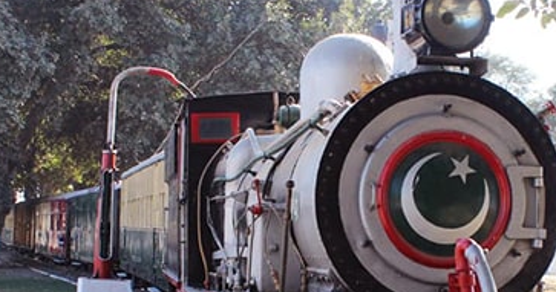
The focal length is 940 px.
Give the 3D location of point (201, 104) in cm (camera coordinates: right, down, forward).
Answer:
(-81, -44, 998)

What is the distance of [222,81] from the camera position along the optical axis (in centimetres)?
2724

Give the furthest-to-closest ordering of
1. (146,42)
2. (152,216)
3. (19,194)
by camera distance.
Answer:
(19,194), (146,42), (152,216)

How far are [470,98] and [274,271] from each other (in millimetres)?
1977

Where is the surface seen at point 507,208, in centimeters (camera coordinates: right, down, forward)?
(126, 35, 518)

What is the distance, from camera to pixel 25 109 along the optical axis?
89.9ft

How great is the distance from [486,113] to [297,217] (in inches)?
53.5

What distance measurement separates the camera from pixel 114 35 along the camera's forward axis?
84.4ft

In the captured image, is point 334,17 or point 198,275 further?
point 334,17

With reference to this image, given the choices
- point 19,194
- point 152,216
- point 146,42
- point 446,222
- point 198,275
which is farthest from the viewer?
point 19,194

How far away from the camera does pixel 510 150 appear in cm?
524

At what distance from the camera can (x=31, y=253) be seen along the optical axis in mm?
41121

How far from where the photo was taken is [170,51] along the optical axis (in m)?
26.4

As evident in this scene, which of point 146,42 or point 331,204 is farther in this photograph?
point 146,42

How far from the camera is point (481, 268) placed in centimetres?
406

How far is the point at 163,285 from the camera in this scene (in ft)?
52.7

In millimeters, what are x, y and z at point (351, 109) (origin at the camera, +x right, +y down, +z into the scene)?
(404, -202, 5184)

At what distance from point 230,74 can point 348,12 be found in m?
4.23

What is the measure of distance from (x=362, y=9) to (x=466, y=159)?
25034 mm

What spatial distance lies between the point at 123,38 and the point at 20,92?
3606 millimetres

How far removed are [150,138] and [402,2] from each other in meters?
20.7

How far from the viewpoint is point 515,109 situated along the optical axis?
5.27 metres
